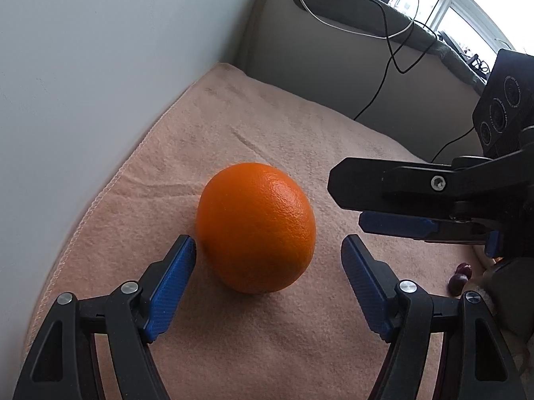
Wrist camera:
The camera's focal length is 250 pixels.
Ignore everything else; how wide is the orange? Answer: Approx. 2.3 inches
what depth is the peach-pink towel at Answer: Approx. 8.8 inches
